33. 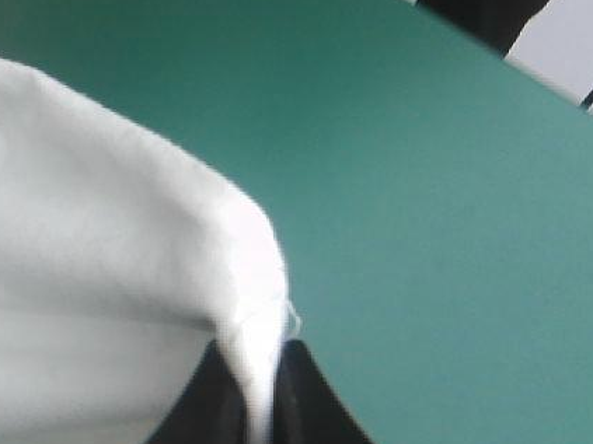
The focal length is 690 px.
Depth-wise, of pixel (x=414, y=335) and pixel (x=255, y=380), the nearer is pixel (x=255, y=380).
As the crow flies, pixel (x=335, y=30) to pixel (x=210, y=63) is 10.0 centimeters.
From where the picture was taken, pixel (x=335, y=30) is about 51.9 centimeters away.
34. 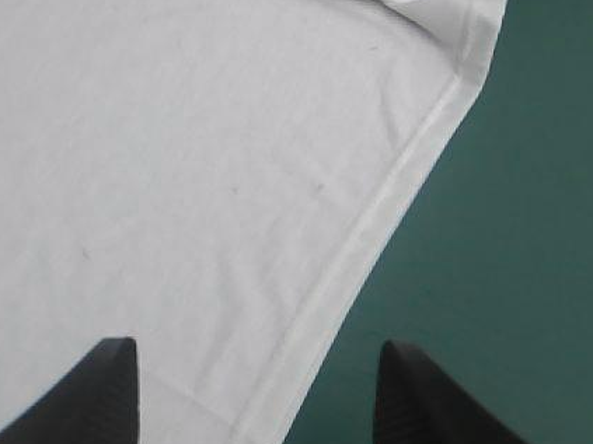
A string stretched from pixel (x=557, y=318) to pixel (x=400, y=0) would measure 20.5 centimeters.
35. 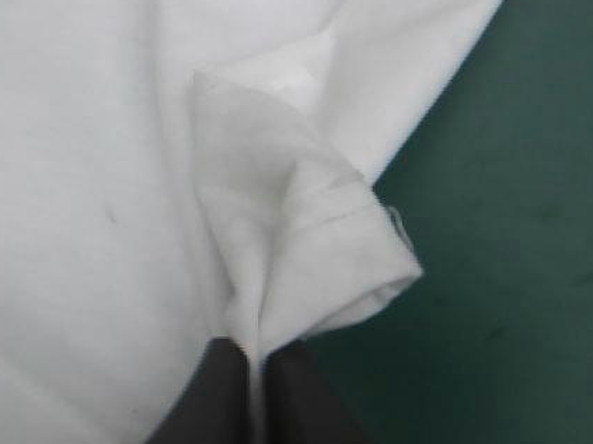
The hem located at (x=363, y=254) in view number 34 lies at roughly 38.8 centimeters from the camera.
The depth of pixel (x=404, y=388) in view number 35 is 22.0 centimeters.
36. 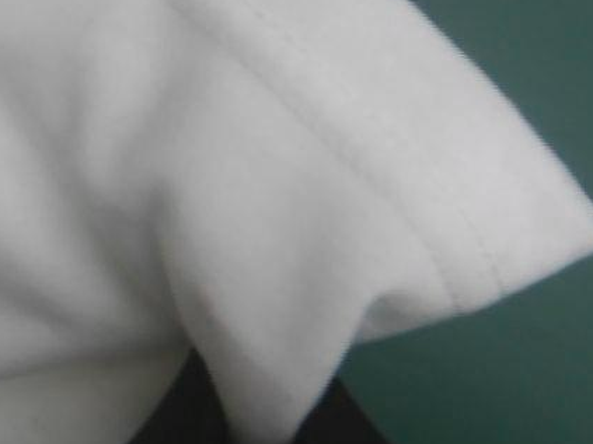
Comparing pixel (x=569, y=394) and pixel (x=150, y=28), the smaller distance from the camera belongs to pixel (x=150, y=28).
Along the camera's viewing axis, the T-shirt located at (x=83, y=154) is 12.5 centimeters out.
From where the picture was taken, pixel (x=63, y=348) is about 13.5 centimeters away.
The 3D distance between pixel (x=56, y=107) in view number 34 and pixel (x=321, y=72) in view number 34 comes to 16.1 centimeters.
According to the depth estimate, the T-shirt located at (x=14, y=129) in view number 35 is 23.4 centimeters from the camera.
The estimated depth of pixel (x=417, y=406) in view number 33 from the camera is 44.7 centimeters.
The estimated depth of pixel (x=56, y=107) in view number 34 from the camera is 40.8 centimeters.
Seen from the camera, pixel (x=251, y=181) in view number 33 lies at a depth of 46.7 centimeters.
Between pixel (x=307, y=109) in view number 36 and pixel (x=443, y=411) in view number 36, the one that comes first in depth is pixel (x=307, y=109) in view number 36.
